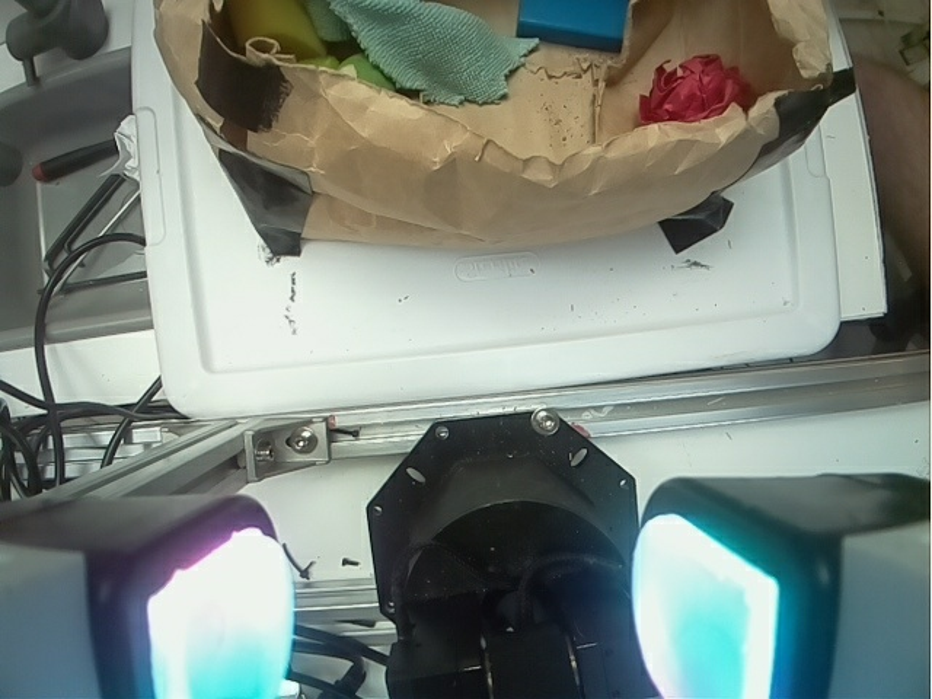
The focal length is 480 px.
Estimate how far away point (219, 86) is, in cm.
15.7
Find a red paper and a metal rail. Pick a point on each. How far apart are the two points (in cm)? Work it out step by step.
Red paper: pixel (698, 91), depth ≈ 23.8 cm
Metal rail: pixel (583, 409), depth ≈ 30.3 cm
Difference across the image ≈ 17.8 cm
Depth difference = 30.3 - 23.8 = 6.5 cm
Distance = sqrt(difference across the image^2 + depth difference^2) = sqrt(17.8^2 + 6.5^2) = 18.9 cm
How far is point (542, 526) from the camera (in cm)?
21.9
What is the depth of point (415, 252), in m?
0.305
